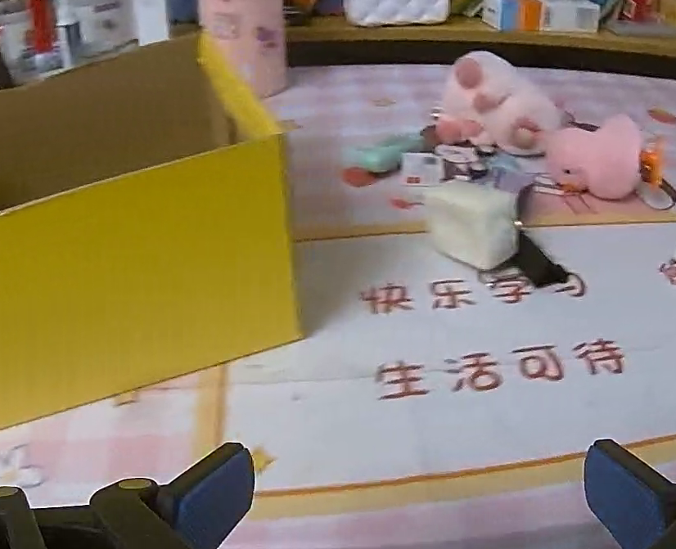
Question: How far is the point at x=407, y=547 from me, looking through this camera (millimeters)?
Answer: 233 mm.

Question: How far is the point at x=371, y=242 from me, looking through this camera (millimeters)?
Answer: 406 mm.

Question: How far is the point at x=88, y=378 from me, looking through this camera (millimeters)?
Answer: 291 mm.

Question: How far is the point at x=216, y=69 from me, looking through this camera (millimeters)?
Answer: 381 mm.

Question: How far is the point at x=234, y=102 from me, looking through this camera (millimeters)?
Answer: 330 mm.

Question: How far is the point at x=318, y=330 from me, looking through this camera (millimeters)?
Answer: 340 mm.

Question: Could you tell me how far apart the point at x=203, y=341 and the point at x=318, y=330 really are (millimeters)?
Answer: 67 mm.

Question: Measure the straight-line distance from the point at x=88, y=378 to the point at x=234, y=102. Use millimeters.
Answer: 167 mm.

